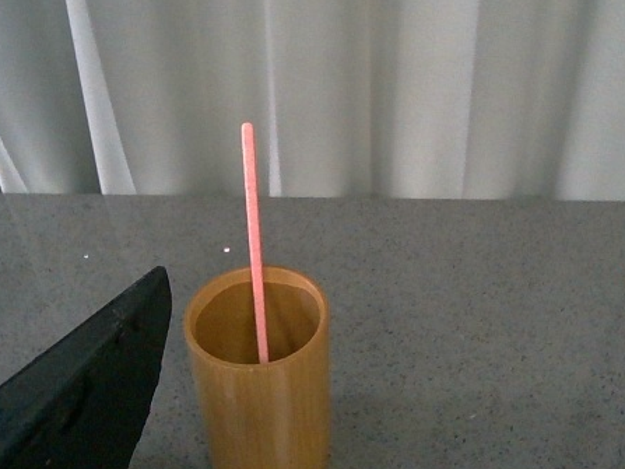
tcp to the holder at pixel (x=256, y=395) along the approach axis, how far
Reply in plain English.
The along-axis distance from the fingertips to the holder at pixel (x=256, y=395) works out to 11.1 centimetres.

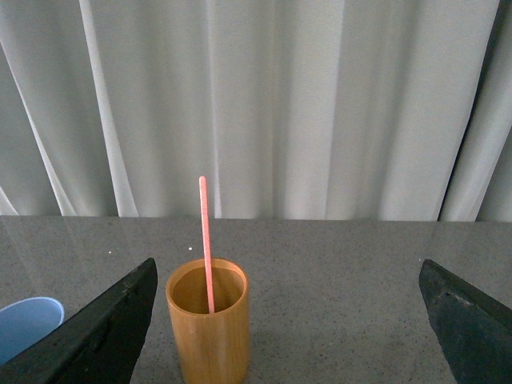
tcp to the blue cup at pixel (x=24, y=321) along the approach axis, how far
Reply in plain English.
The along-axis distance from the fingertips to the blue cup at pixel (x=24, y=321) works out to 13.9 centimetres.

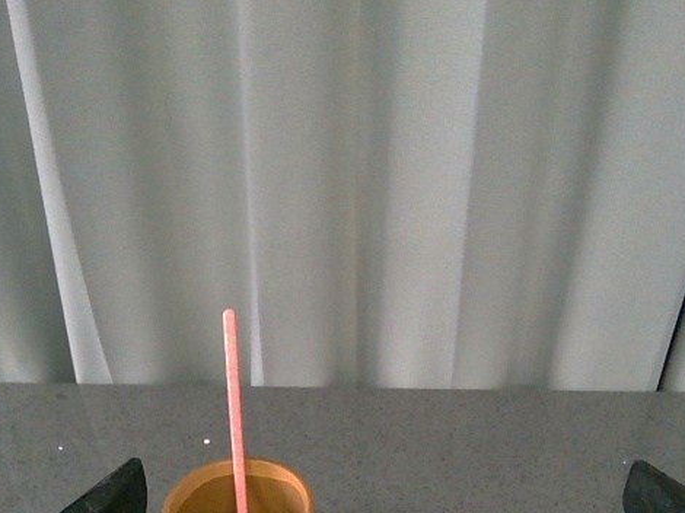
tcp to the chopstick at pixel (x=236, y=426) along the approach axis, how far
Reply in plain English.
The along-axis distance from the fingertips to the chopstick at pixel (x=236, y=426) works out to 18.8 centimetres.

